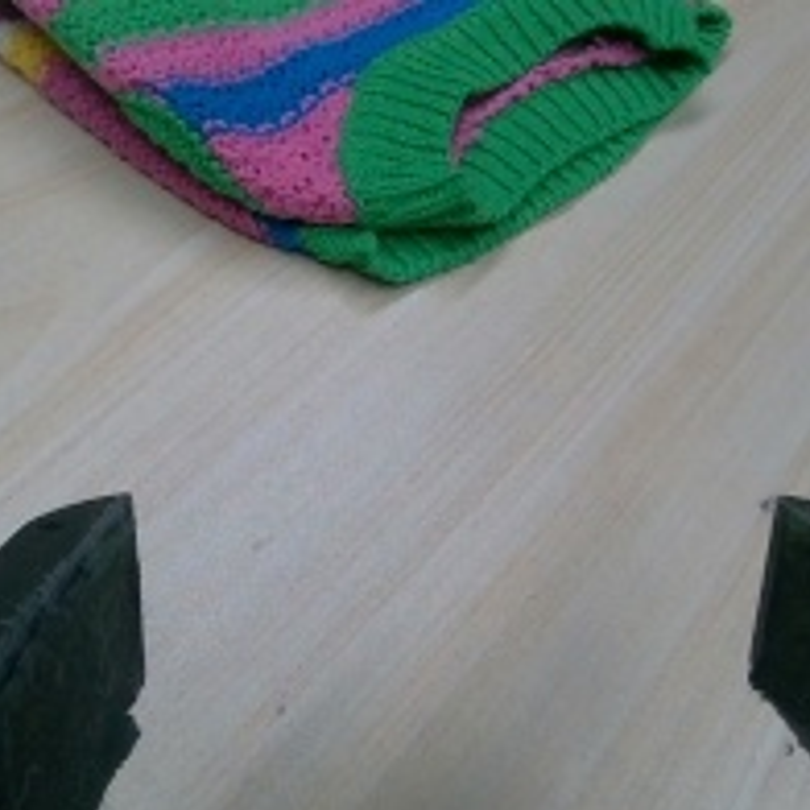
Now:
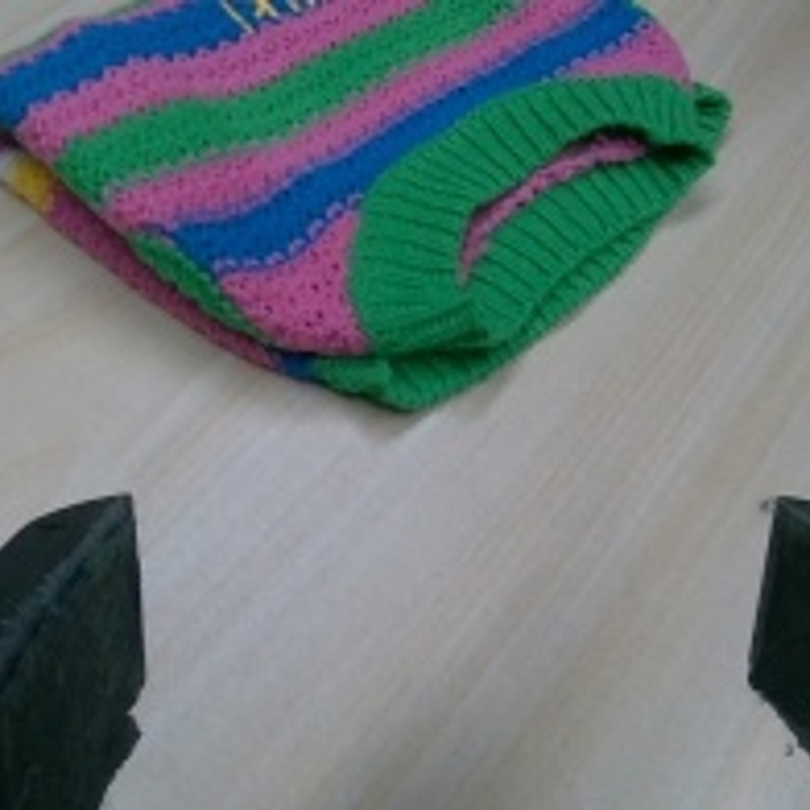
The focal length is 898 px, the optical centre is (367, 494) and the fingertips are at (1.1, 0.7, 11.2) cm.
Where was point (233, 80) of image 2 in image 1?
out of view
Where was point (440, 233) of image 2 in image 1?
[432, 114]
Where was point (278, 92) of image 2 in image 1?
out of view
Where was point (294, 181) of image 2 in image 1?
[289, 57]
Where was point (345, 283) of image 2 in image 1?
[335, 153]
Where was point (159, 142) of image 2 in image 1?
[155, 9]
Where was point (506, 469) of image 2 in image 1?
[489, 343]
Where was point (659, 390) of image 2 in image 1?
[645, 281]
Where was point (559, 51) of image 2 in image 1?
out of view
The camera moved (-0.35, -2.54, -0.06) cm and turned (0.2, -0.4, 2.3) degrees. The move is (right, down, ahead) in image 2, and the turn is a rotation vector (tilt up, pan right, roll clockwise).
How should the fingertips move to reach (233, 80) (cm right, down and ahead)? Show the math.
Match in image 1: out of view, so can't triangulate
Depth by eye ≈ 21.1 cm
Right of the camera = (x - centre x) × depth / focal length = (233 - 367) × 21.1 / 898 = -3.1 cm
Down from the camera = (y - centre y) × depth / focal length = (80 - 494) × 21.1 / 898 = -9.7 cm
From the fingertips = (right, down, depth) - fingertips = (-3.1, -9.7, 21.1) - (1.1, 0.7, 11.2) = (-4.2, -10.4, 9.9) cm
Between the fingers? no
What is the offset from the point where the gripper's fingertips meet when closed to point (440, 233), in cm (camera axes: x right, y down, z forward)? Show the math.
Match in image 1: (432, 114)
Lens distortion: small
Corrected for the turn = (432, 114) rotated by (-0.2, 0.4, -2.3) degrees = (423, 115)
Disparity in y = 115 - 233 = -118 px
Pixels from centre = 115 - 494 = -379 px
Depth = (focal length × move down - pixels from centre × move ahead) / disparity = (898 × (-2.54) - (-379) × (-0.06)) / (-118) = (-2280.92 - 22.74) / (-118) = -2303.66 / (-118) = 19.5 cm
Right of the camera = (x - centre x) × depth / focal length = (440 - 367) × 19.5 / 898 = 1.6 cm
Down from the camera = (y - centre y) × depth / focal length = (233 - 494) × 19.5 / 898 = -5.7 cm
From the fingertips = (right, down, depth) - fingertips = (1.6, -5.7, 19.5) - (1.1, 0.7, 11.2) = (0.5, -6.4, 8.3) cm
Between the fingers? no
